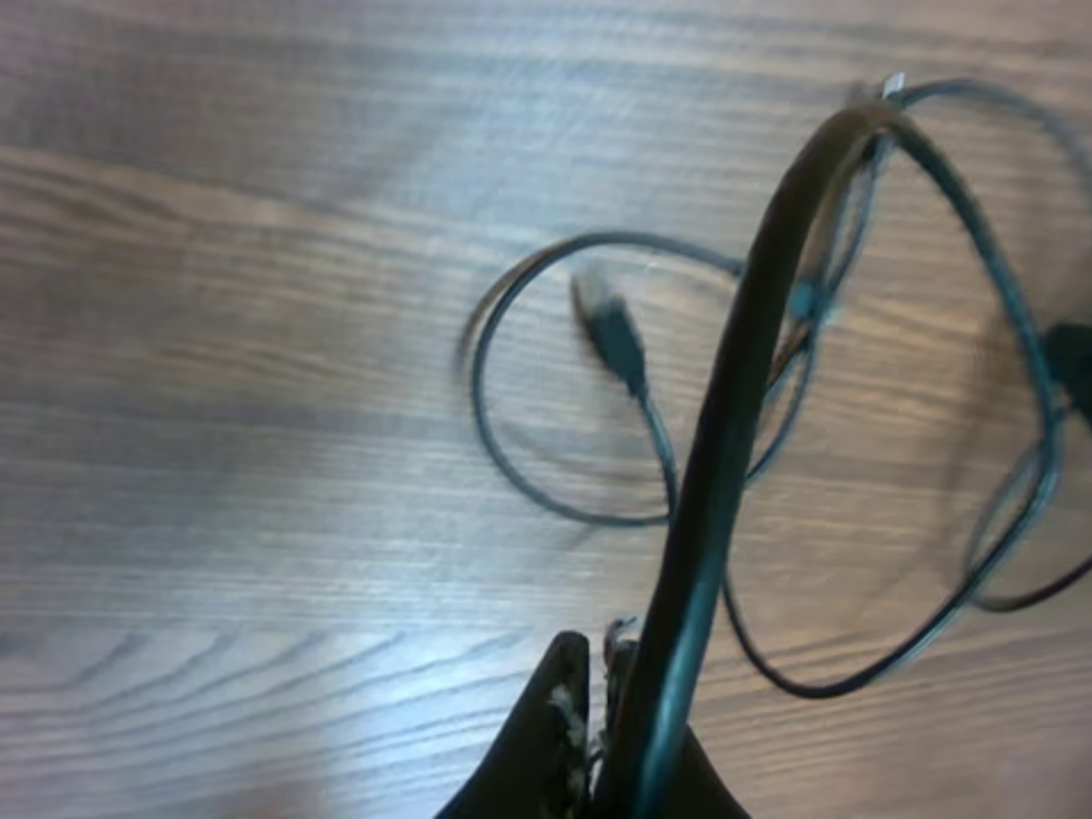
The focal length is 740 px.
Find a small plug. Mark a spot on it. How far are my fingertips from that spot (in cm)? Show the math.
Where the fingertips would meet: at (602, 673), depth ~ 9.5 cm
Small plug: at (604, 317), depth ~ 28.2 cm
Forward = object depth - fingertip depth = 28.2 - 9.5 = 18.7 cm
Right of the fingertips ~ -0.1 cm
Down from the fingertips ~ -7.0 cm
Straight-line distance = sqrt(forward**2 + right**2 + down**2) = sqrt(18.7**2 + (-0.1)**2 + (-7.0)**2) = 20.0 cm
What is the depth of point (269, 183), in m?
0.235
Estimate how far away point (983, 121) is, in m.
0.308
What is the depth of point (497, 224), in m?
0.260
